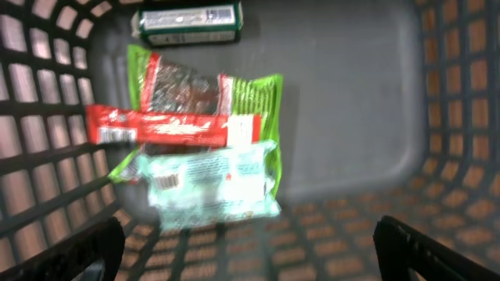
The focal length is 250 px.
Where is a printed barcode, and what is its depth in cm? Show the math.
Location: (112, 135)
Opposite edges: (99, 135), (136, 135)
Size in the image = 136 - 99 = 37 px
Actual size ≈ 3.3 cm
Depth = focal length × actual size / size in the image = 250 × 3.3 / 37 = 22.3 cm
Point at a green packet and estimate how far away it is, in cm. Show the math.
Location: (211, 186)
Opposite edges: (207, 153), (214, 223)
Size in the image = √((214 - 207)² + (223 - 153)²) = 70 px
Actual size ≈ 7.1 cm
Depth = focal length × actual size / size in the image = 250 × 7.1 / 70 = 25.4 cm
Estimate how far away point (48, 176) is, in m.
0.187
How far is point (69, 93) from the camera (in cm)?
21.8
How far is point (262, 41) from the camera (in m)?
0.280
